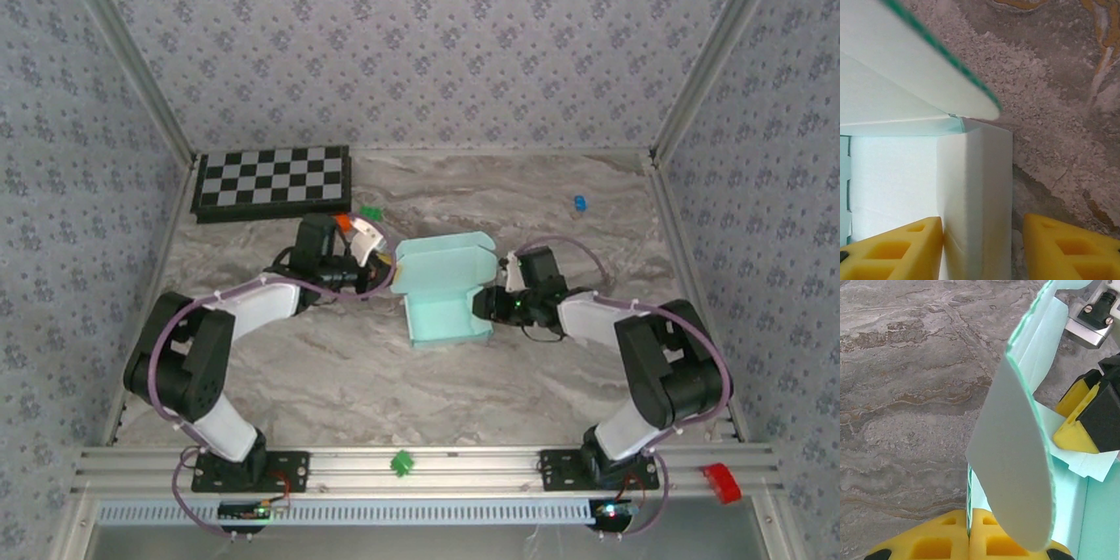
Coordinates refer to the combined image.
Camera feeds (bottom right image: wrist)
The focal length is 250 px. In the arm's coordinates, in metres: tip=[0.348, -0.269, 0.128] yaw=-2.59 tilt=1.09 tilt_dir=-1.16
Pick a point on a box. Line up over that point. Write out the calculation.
Box: pixel (1011, 469)
Where the gripper would land: (967, 524)
Error right in the image ≈ 0.000 m
Error up in the image ≈ 0.001 m
Image right, in the arm's axes = (cos(yaw), sin(yaw)) = (cos(-2.59), sin(-2.59)) = (-0.852, -0.524)
Image up, in the arm's axes = (-sin(yaw), cos(yaw)) = (0.524, -0.852)
Move = error right * image right + error up * image up = 0.000 * (-0.852, -0.524) + 0.001 * (0.524, -0.852) = (0.001, -0.001) m
Target = tip + move = (0.348, -0.269) + (0.001, -0.001) = (0.349, -0.270) m
Distance to move = sqrt(0.001^2 + (-0.001)^2) = 0.001 m
Lined up to begin with (within 0.02 m)? 0.001 < 0.02, so yes
